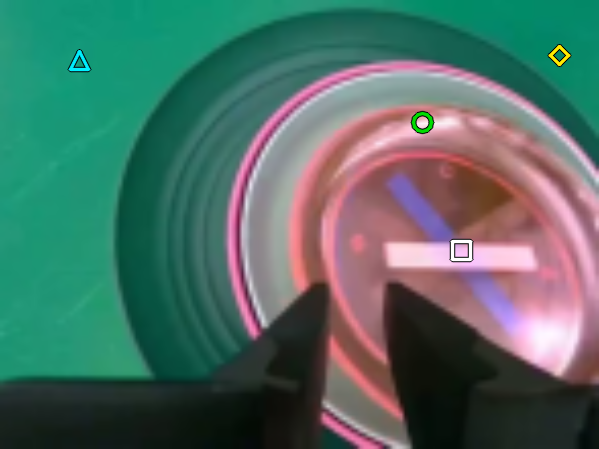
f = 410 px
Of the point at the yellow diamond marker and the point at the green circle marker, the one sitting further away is the point at the yellow diamond marker.
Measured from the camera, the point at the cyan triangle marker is 26.2 centimetres away.
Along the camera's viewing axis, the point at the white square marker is 19.1 centimetres out.
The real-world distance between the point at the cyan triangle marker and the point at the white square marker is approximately 25.8 centimetres.
